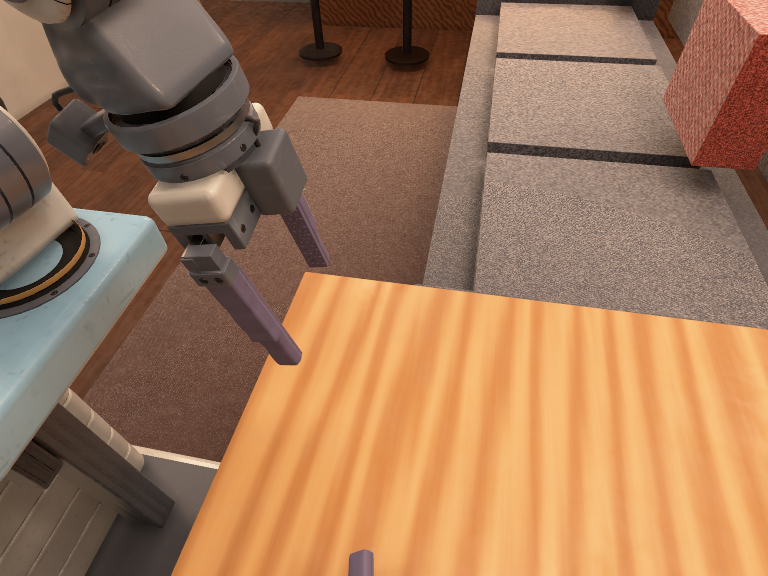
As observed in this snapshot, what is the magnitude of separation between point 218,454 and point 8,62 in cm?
277.6

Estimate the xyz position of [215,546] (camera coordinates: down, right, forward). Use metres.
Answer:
(0.271, -0.177, 0.487)

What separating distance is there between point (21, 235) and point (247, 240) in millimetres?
294

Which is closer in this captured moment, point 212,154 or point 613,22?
point 212,154

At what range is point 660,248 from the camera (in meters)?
1.093

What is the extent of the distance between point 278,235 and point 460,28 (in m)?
2.566

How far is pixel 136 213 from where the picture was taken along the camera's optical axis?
82.67 inches

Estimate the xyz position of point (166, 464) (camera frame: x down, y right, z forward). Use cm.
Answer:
(40.6, -50.0, 106.9)

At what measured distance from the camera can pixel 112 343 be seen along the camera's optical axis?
63.08 inches

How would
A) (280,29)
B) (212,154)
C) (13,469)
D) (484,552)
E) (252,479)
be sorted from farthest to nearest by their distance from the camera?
(280,29)
(13,469)
(252,479)
(484,552)
(212,154)

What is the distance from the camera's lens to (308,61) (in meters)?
3.221

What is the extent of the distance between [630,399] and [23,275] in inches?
26.55

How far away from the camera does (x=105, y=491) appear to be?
80.7 centimetres

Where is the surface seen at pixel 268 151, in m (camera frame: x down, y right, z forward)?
(-0.070, -0.059, 0.238)

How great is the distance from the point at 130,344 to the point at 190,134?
1.603 meters

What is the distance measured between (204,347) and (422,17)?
3.114 m

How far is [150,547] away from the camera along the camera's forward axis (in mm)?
955

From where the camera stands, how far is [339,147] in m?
2.418

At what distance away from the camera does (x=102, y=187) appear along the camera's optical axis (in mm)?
2249

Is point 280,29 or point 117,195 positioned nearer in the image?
point 117,195

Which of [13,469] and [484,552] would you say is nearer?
[484,552]

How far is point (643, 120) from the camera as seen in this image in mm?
1501

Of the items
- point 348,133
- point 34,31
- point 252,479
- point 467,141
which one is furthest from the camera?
point 34,31
